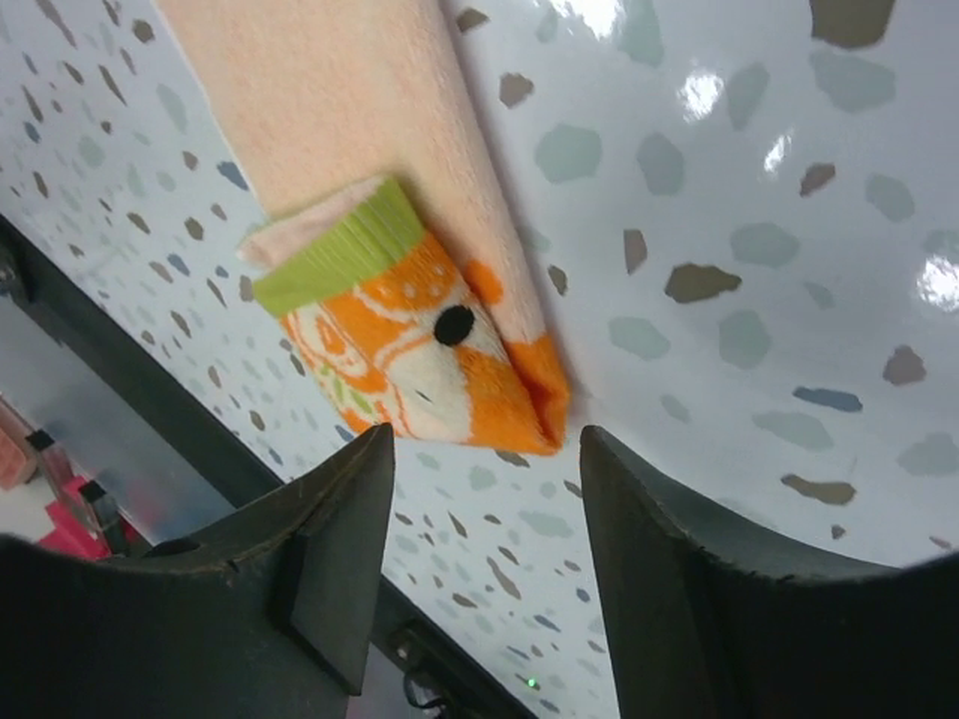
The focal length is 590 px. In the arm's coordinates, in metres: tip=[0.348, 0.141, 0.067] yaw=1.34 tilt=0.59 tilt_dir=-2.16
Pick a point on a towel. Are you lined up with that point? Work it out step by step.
Towel: pixel (334, 93)
Where the gripper would land: (585, 325)
Error right in the picture ≈ -0.095 m
Error up in the picture ≈ 0.058 m
Picture right, in the arm's axes = (cos(yaw), sin(yaw)) = (cos(1.34), sin(1.34)) = (0.229, 0.973)
Picture up, in the arm's axes = (-sin(yaw), cos(yaw)) = (-0.973, 0.229)
Move = error right · picture right + error up · picture up = -0.095 · (0.229, 0.973) + 0.058 · (-0.973, 0.229) = (-0.078, -0.079) m
Target = tip + move = (0.348, 0.141) + (-0.078, -0.079) = (0.270, 0.062) m
Length of the move = √((-0.078)² + (-0.079)²) = 0.111 m
Lined up (within 0.02 m)? 0.111 ≥ 0.02, so no
